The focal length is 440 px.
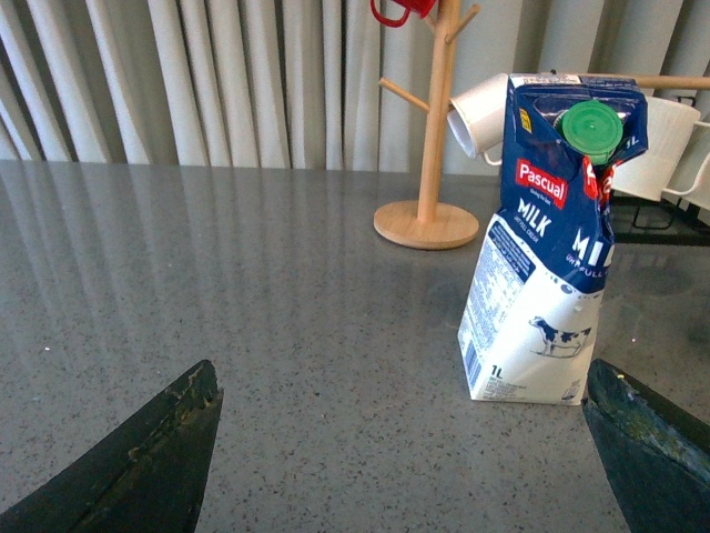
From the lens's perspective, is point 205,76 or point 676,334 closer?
point 676,334

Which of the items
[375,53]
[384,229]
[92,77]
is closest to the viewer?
[384,229]

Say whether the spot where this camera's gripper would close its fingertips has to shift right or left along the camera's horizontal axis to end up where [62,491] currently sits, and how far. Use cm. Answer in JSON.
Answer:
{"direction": "left", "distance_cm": 5.1}

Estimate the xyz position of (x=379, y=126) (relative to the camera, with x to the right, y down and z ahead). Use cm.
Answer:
(4.0, -23.7, 71.3)

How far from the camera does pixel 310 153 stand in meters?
0.740

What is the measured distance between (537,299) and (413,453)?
11.3 cm

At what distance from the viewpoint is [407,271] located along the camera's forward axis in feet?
1.485

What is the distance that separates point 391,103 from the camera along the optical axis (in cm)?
68.8

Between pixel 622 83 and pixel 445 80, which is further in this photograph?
pixel 445 80

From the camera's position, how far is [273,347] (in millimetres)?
339

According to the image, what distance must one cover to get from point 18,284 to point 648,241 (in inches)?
26.98

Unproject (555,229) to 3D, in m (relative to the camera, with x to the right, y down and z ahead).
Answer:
(0.108, -0.024, 0.238)

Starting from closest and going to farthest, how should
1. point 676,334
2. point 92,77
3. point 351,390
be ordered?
point 351,390, point 676,334, point 92,77

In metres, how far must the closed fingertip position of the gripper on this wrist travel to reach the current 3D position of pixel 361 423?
0.188

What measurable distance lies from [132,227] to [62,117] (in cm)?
36.9

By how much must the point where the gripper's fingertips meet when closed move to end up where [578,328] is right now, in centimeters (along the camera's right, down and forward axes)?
(11.2, 0.8, 13.6)

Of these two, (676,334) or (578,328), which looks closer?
(578,328)

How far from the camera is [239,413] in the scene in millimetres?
279

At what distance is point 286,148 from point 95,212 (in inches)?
12.20

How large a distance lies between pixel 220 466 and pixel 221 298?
7.07 inches

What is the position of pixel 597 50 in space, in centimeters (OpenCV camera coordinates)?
(36.3, -33.4, 65.7)

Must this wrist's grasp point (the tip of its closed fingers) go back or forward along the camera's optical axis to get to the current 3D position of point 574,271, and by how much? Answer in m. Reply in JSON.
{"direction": "forward", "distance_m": 0.118}

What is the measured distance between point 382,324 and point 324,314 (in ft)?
0.165

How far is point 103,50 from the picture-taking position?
660 mm

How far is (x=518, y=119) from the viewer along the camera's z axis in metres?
0.245

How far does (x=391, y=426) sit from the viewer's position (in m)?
0.274

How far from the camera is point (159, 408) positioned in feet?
0.260
